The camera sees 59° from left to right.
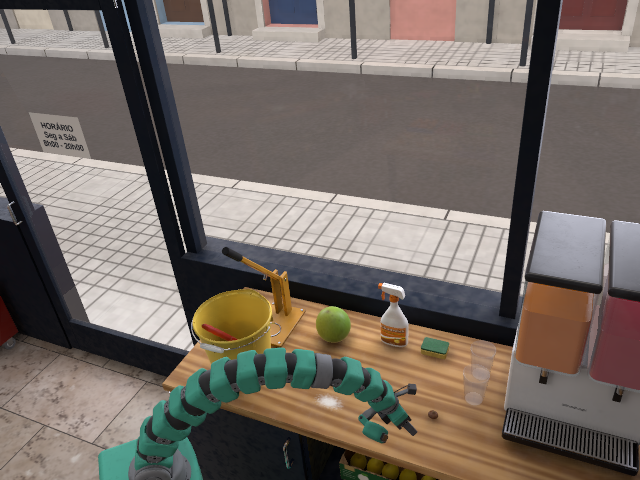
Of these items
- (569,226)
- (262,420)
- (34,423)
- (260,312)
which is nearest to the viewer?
(569,226)

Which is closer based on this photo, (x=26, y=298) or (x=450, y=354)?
(x=450, y=354)

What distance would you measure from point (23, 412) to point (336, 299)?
80.61 inches

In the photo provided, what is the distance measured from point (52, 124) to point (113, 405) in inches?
62.15

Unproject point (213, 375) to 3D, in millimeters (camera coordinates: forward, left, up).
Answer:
(1498, 281, -358)

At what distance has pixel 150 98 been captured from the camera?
7.513 ft

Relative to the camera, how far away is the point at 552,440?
69.00 inches

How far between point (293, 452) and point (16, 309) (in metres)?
2.452

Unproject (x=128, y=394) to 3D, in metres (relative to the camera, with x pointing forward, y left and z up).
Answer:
(3.248, 1.097, -0.885)

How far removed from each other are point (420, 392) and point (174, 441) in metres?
0.844

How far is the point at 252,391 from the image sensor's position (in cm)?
150.3

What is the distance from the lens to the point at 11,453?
296.8 centimetres

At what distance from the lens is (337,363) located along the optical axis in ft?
5.042

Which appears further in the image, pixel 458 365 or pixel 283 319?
pixel 283 319

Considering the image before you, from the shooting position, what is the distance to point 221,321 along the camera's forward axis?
2.136 meters

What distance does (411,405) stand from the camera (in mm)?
1928

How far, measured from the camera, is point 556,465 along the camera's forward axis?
169.9 cm

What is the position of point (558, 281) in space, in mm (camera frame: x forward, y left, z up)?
(1458, -613, -107)

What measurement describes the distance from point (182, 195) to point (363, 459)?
1.340 meters

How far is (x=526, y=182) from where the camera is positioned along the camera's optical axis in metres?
1.831

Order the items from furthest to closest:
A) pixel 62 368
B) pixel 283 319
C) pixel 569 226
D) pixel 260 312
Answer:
1. pixel 62 368
2. pixel 283 319
3. pixel 260 312
4. pixel 569 226

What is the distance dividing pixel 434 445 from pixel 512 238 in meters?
0.741
